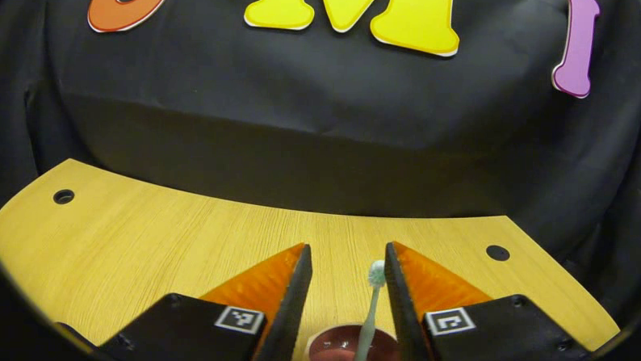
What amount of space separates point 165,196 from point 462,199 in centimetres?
61.9

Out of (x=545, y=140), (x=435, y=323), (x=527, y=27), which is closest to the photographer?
(x=435, y=323)

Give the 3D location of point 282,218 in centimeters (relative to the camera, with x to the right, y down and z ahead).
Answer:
(-7.1, 8.1, 47.6)

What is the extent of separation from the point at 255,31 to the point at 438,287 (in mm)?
423

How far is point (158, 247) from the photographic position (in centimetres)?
33.7

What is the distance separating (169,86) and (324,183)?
34.1 centimetres

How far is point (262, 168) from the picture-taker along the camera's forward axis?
446mm

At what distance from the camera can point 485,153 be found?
0.44 m

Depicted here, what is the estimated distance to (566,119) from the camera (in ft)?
1.22

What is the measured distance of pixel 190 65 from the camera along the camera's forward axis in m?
0.35

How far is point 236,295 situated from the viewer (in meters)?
0.10

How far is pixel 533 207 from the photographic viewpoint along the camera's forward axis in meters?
0.52

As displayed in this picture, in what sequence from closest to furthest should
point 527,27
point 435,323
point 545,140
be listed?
point 435,323
point 527,27
point 545,140

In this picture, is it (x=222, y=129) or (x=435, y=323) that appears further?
(x=222, y=129)

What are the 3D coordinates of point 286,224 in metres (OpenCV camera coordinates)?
(-0.062, 0.092, 0.461)

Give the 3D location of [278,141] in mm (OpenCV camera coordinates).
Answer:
(-71, -71, 418)

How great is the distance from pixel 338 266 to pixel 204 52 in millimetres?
440

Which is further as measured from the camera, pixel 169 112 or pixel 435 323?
pixel 169 112

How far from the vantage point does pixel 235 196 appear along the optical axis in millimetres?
483

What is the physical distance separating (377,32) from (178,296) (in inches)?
16.67

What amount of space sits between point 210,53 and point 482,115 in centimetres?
49.4

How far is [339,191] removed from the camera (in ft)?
1.57
